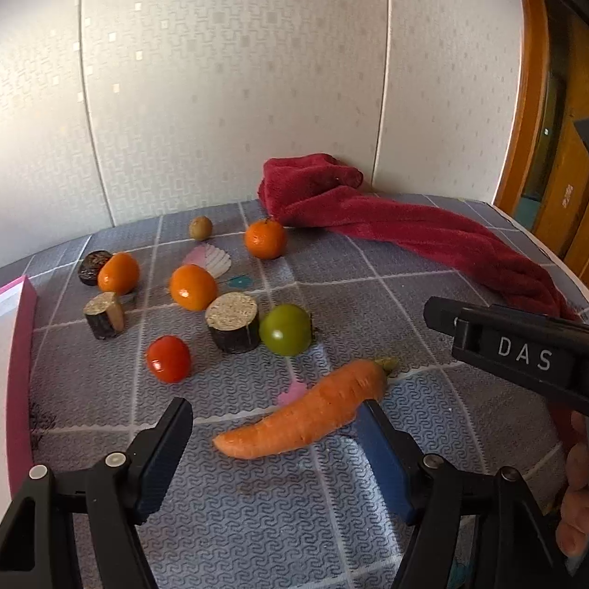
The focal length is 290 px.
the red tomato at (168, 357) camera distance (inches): 6
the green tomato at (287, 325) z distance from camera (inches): 7
